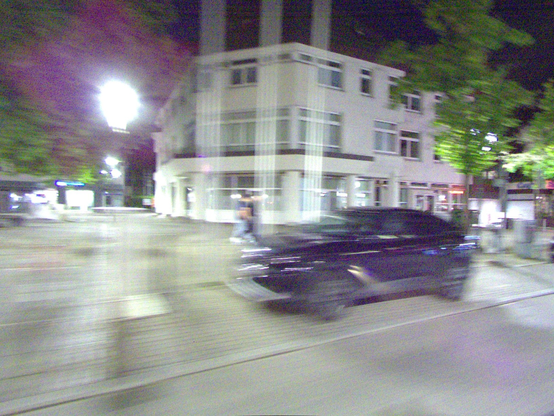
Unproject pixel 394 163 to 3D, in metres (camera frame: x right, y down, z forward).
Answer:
(8.71, -3.16, 25.25)

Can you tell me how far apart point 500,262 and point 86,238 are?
1480cm

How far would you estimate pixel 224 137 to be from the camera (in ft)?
77.5

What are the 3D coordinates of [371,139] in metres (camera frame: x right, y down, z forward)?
(6.76, -4.67, 24.31)

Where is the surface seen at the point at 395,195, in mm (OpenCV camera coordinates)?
(8927, -951, 25552)

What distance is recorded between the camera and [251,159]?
21068mm

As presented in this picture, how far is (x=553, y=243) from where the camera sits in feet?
33.6

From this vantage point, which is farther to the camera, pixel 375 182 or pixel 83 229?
pixel 375 182

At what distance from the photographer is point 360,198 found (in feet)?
85.8

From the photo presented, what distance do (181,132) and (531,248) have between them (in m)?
23.5

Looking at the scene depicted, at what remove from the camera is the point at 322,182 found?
24798mm

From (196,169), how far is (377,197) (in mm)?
16815

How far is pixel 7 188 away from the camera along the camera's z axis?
1610 inches

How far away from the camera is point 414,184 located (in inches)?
1122

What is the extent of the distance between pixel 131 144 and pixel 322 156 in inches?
531

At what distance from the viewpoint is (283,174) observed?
74.7 ft

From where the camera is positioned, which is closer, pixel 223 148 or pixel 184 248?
pixel 184 248

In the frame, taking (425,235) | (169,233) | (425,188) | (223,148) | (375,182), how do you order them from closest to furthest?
(425,235)
(169,233)
(223,148)
(375,182)
(425,188)

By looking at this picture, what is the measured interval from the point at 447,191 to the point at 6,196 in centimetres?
4948

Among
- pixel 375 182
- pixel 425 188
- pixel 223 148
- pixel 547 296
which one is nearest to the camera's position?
pixel 547 296

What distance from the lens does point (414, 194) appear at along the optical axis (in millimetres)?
28007

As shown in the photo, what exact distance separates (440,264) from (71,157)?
1823cm

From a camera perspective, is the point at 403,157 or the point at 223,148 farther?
the point at 403,157
